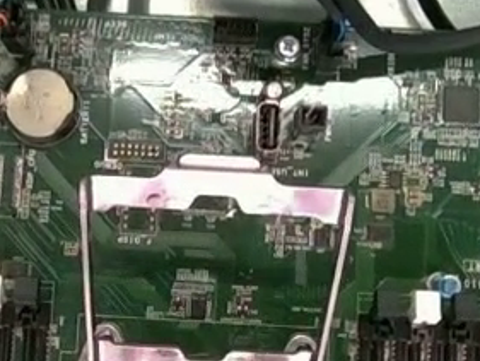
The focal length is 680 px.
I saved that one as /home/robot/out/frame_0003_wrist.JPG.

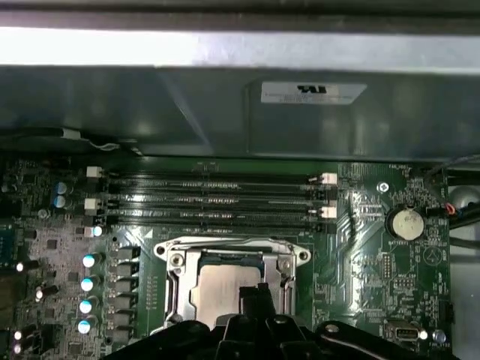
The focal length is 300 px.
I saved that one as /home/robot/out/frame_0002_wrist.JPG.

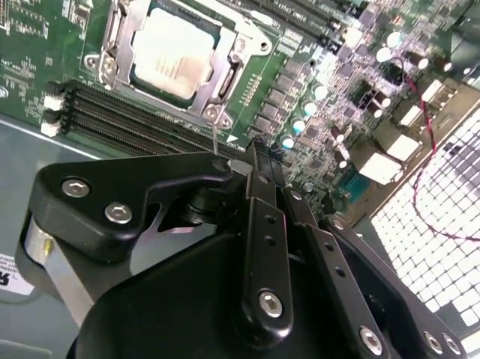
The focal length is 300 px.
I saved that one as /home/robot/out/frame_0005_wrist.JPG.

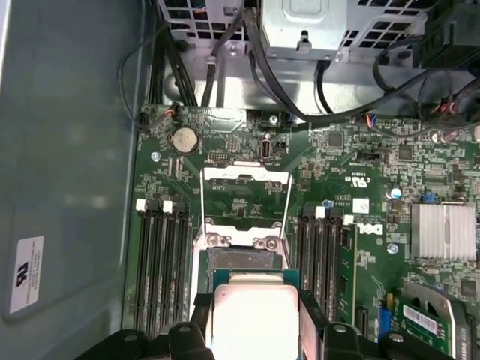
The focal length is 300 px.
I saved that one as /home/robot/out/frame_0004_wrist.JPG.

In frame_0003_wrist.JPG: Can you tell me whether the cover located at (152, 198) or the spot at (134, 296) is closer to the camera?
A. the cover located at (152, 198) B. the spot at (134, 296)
A
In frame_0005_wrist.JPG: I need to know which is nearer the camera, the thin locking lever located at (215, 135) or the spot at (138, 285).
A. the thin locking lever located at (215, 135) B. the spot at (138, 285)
B
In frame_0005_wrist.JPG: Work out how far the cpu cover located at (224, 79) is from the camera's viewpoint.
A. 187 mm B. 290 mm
A
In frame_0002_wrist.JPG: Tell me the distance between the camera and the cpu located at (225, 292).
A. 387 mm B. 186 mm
B
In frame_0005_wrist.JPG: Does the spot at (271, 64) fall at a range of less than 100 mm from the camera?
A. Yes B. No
B
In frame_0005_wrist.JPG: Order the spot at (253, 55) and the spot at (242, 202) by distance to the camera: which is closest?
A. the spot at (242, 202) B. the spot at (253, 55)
A
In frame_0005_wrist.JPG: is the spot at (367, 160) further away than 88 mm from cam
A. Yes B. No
A
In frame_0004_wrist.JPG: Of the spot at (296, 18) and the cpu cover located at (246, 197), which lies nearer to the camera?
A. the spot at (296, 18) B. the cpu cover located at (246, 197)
A
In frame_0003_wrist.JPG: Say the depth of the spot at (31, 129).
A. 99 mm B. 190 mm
B
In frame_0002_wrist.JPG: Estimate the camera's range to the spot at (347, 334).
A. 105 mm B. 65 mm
A
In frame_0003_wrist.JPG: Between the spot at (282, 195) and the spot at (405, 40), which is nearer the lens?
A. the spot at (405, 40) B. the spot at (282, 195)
B
